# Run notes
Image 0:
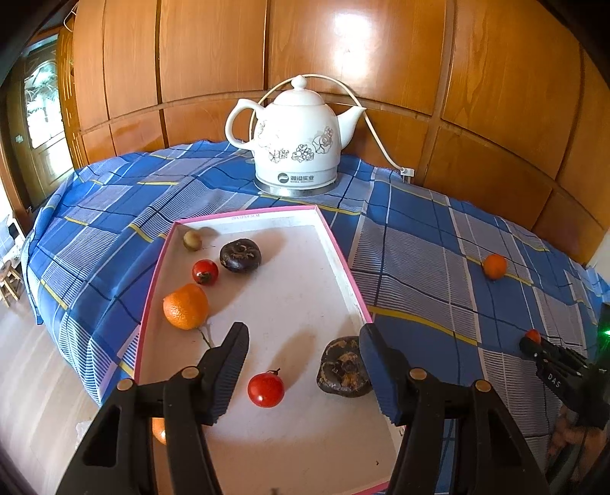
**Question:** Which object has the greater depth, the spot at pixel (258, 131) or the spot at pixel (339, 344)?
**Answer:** spot at pixel (258, 131)

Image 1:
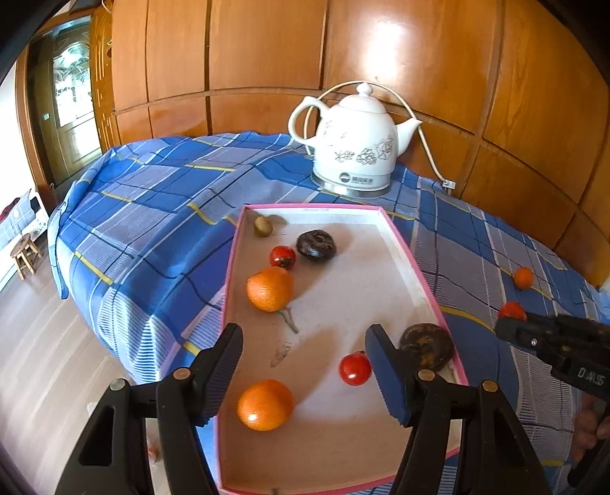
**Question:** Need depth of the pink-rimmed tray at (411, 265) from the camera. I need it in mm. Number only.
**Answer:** 233

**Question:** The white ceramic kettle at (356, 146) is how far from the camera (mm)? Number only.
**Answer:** 324

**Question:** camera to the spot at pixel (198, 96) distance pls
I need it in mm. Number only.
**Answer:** 567

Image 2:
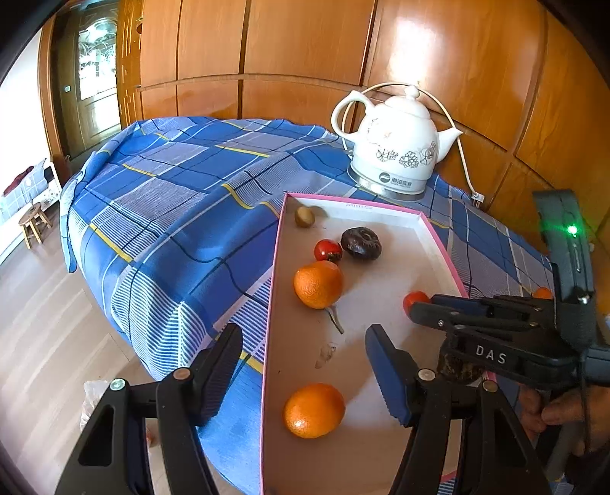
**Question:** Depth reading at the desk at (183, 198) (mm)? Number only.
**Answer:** 304

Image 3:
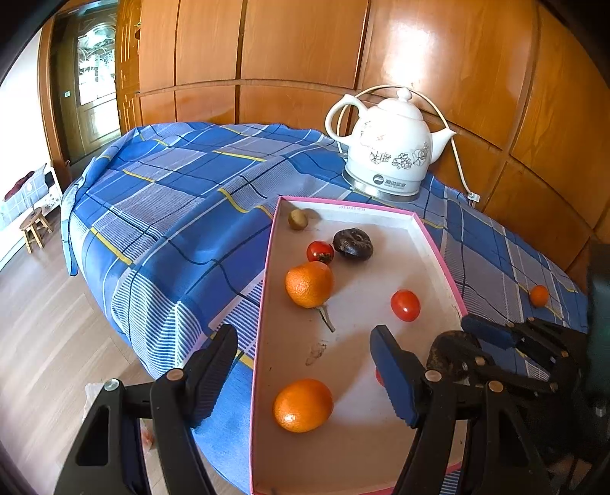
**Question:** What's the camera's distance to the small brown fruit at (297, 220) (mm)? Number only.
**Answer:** 269

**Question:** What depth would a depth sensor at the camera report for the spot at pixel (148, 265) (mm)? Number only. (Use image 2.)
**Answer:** 193

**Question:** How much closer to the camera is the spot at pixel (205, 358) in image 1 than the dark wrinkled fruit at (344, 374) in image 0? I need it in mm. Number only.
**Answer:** 64

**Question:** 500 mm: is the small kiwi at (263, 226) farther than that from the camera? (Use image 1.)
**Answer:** Nope.

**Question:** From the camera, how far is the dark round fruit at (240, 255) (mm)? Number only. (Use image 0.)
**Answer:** 228

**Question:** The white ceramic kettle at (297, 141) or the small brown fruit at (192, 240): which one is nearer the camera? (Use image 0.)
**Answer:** small brown fruit

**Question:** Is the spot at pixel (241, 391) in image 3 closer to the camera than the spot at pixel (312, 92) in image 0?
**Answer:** Yep.

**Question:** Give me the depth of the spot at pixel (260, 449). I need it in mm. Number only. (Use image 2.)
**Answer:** 96

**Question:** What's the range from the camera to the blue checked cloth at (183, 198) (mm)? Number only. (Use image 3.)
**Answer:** 323

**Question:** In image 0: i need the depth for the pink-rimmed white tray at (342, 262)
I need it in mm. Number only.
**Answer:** 222

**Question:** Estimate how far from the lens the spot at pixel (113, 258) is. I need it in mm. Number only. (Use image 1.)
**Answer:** 249

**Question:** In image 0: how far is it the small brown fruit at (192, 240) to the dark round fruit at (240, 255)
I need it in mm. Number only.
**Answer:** 75

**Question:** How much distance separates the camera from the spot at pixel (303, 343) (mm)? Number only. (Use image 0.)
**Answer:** 191

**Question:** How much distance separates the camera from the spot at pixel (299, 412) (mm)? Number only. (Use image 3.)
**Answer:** 119

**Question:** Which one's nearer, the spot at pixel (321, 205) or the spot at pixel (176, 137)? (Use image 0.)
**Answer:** spot at pixel (321, 205)

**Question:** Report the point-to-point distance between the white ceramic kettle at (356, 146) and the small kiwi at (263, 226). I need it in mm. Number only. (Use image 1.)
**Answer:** 196

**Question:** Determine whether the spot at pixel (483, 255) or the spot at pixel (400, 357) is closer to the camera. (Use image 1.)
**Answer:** spot at pixel (400, 357)

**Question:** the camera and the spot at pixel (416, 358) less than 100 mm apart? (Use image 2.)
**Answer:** Nope.

